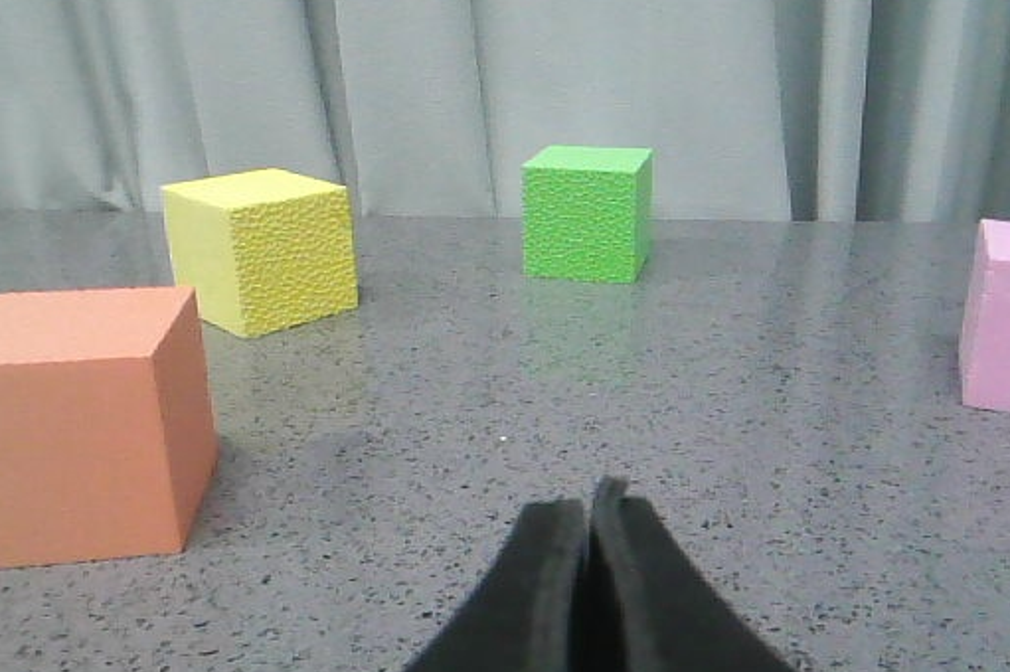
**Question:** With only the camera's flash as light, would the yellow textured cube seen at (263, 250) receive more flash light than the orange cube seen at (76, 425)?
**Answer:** no

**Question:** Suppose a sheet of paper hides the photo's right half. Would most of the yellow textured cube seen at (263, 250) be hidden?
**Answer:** no

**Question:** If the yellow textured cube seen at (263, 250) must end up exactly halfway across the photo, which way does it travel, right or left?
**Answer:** right

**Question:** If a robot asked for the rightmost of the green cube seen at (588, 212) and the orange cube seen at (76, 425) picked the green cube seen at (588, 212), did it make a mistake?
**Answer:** no

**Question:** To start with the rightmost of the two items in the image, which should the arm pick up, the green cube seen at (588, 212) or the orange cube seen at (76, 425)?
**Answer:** the green cube

